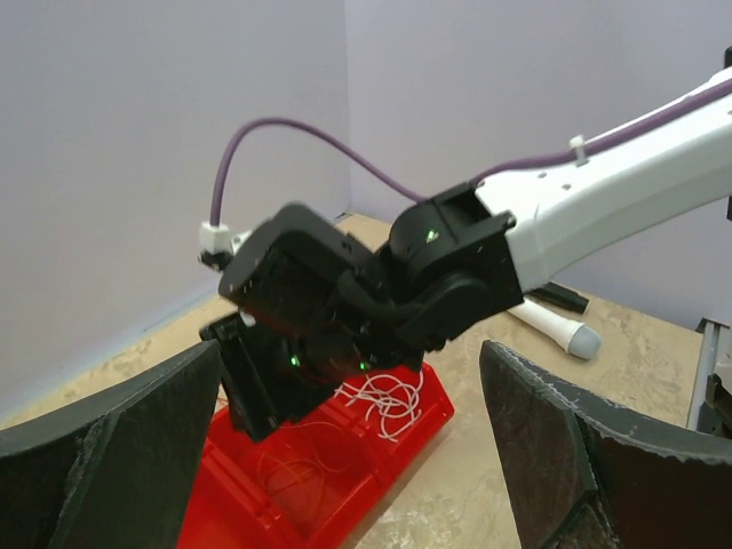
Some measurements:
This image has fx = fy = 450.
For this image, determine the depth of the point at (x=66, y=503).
~7.2 centimetres

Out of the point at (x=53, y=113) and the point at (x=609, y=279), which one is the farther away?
the point at (x=609, y=279)

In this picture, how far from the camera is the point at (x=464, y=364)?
~64.7 centimetres

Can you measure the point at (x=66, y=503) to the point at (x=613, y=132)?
~29.2 centimetres

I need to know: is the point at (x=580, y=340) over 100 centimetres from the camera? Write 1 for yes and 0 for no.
0

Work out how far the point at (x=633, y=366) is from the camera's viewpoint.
~64.2 centimetres

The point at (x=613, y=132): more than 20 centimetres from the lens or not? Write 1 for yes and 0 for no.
1

